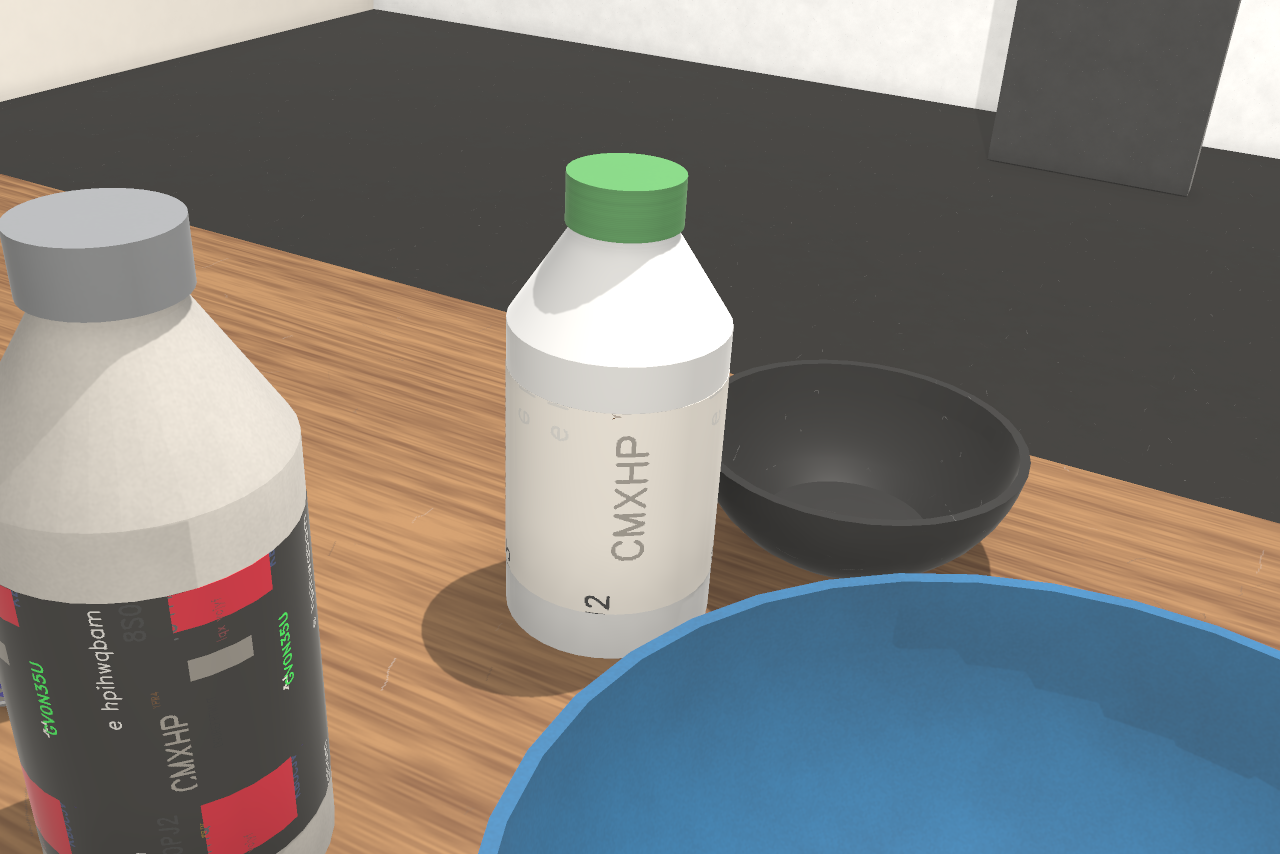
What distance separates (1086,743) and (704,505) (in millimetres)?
113

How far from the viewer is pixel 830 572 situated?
367 mm

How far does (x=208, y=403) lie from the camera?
22.2 cm

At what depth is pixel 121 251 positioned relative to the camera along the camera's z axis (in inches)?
8.12

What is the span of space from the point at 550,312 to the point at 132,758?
0.14 m

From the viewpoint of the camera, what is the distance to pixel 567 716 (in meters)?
0.23

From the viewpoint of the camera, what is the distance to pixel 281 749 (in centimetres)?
25.4

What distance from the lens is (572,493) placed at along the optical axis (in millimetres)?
323

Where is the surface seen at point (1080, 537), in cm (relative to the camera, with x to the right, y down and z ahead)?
(14.3, 3.6, 41.3)

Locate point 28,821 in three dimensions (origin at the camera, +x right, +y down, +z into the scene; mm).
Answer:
(-138, 89, 287)

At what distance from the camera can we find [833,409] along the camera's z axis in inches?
17.05

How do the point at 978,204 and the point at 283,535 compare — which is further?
the point at 978,204

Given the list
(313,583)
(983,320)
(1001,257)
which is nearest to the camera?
(313,583)

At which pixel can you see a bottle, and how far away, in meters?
[151, 551], 0.216 meters

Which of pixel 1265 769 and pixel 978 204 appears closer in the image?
pixel 1265 769

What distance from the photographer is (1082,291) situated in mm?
2307

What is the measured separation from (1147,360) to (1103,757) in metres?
1.94

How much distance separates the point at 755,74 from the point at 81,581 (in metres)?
3.59
